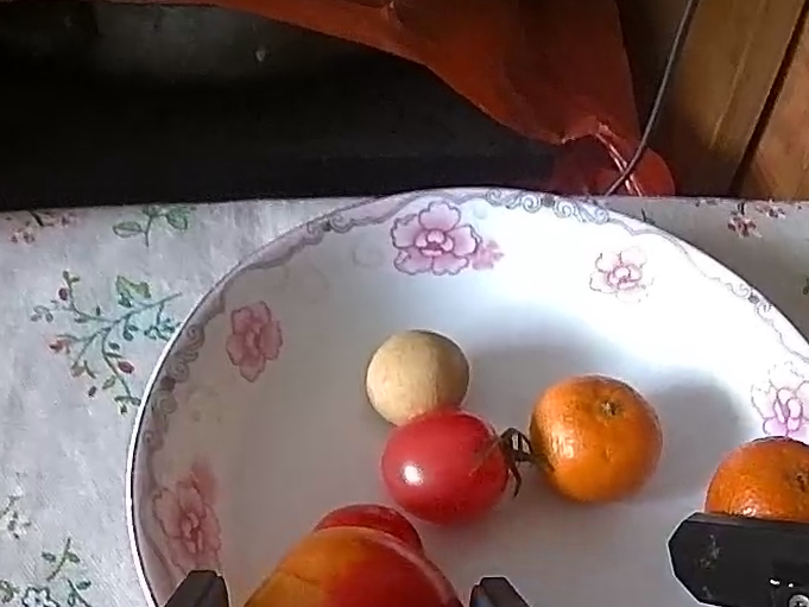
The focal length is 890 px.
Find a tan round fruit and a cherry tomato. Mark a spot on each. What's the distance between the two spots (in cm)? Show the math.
Tan round fruit: at (418, 377), depth ≈ 22.1 cm
Cherry tomato: at (443, 466), depth ≈ 20.6 cm
Difference across the image ≈ 2.2 cm
Depth difference = 22.1 − 20.6 = 1.5 cm
Distance = √(difference across the image² + depth difference²) = √(2.2² + 1.5²) = 2.7 cm
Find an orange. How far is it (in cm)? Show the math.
Location: (595, 436)
Edge pixels: (592, 375), (599, 503)
Span in the image = √((599 − 592)² + (503 − 375)²) = 128 px
True span ≈ 3.2 cm
Depth = focal length × true span ÷ span in the image = 890 × 3.2 ÷ 128 = 22.2 cm
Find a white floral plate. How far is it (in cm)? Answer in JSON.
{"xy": [595, 315], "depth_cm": 25.4}
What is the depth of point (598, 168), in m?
0.359
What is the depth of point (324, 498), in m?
0.220
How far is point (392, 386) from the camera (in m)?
0.223
